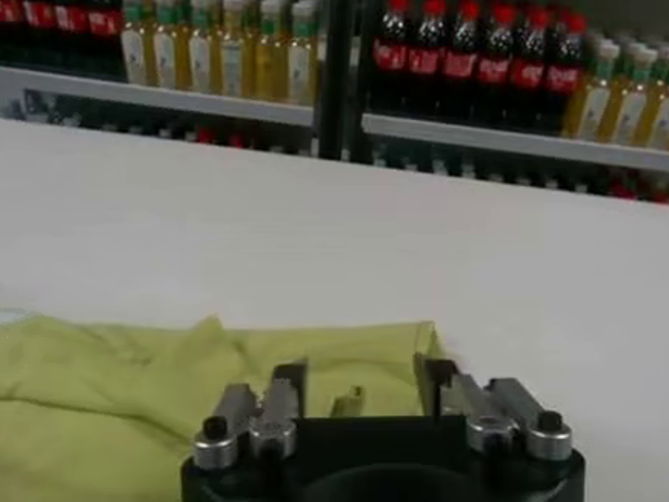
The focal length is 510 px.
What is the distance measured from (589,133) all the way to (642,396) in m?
0.90

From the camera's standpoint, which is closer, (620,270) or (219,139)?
(620,270)

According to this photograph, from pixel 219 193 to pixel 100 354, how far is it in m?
0.25

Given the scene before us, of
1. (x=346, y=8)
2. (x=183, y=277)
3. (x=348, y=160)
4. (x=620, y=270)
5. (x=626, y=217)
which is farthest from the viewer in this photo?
(x=348, y=160)

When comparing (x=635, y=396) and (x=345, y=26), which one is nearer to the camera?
(x=635, y=396)

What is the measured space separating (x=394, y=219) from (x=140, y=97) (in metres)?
0.85

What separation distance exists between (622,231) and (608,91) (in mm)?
634

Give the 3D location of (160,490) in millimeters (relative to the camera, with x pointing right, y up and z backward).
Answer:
(-80, -110, -232)

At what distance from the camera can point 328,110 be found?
1011mm

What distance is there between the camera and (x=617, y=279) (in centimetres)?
43.2

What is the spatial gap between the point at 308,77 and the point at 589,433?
956mm

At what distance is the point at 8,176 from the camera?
50.6 cm

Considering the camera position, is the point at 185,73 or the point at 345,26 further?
the point at 185,73

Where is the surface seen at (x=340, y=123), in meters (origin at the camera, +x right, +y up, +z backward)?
(0.013, 0.256, -1.022)

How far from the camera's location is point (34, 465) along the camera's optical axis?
9.29 inches

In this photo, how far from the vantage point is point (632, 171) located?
1.23 meters

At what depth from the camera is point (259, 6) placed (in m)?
1.11

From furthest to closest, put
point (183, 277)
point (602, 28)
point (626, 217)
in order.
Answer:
point (602, 28)
point (626, 217)
point (183, 277)

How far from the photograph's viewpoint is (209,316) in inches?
13.29

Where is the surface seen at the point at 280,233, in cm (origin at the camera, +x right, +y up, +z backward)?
(-4.8, 1.6, -45.4)

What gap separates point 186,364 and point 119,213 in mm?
218

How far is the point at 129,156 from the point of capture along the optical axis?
0.58 meters

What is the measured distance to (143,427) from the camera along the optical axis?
0.860ft
